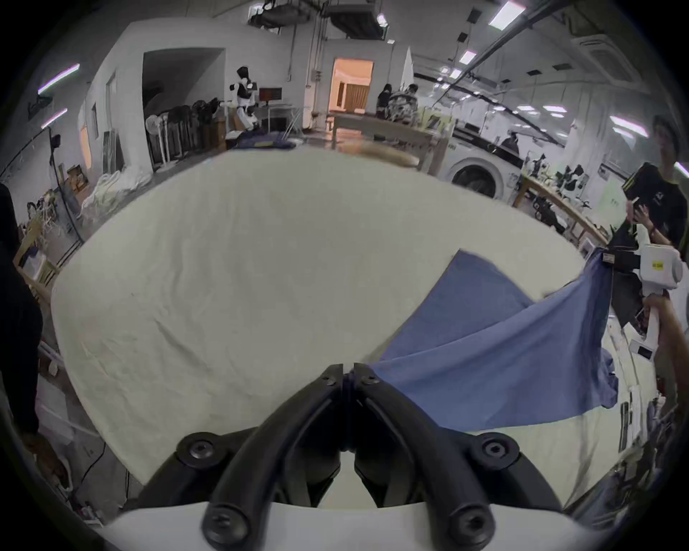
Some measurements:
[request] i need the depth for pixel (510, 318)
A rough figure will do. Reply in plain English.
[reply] Pixel (510, 318) sits about 259 mm away.
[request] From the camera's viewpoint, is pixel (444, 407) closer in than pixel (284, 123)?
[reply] yes
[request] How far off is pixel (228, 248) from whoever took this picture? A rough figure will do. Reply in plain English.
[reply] Its depth is about 303 mm.
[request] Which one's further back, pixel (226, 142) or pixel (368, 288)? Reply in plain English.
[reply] Pixel (226, 142) is further.
